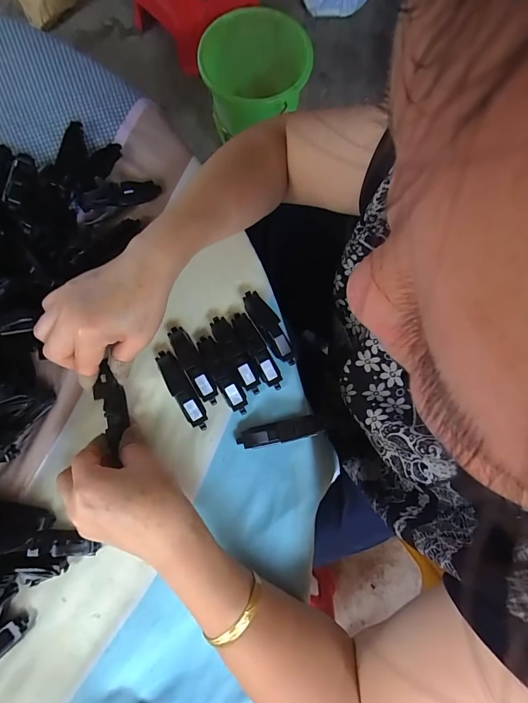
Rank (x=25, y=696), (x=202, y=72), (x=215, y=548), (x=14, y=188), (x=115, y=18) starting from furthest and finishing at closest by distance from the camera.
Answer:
(x=115, y=18) > (x=202, y=72) > (x=14, y=188) > (x=25, y=696) > (x=215, y=548)

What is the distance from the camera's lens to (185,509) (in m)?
0.25

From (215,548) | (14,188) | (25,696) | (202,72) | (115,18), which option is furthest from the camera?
(115,18)

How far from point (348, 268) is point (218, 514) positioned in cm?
26.7

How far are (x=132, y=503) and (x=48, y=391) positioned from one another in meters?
0.15

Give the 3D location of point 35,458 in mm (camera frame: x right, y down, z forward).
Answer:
(-210, 99, 320)

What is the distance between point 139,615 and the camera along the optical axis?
291 mm

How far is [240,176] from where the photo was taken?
343 millimetres

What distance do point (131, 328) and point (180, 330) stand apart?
0.210 ft

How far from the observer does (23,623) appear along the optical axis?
0.29 meters

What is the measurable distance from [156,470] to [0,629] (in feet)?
0.62

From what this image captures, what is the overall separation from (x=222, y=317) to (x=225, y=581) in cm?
22.0

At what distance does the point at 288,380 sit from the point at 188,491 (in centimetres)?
13.6

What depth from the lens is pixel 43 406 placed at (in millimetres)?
320

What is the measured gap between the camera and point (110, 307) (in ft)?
0.88

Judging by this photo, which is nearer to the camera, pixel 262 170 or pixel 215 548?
pixel 215 548

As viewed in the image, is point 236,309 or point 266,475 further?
point 236,309

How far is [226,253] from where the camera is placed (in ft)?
1.19

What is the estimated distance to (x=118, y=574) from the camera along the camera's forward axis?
30.1cm

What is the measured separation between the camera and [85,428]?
1.072 feet

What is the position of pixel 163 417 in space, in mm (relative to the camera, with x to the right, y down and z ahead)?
(-95, 63, 330)

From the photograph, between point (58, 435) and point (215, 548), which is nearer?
point (215, 548)

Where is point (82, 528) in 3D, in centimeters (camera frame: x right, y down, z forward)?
(-12.9, 12.6, 24.7)
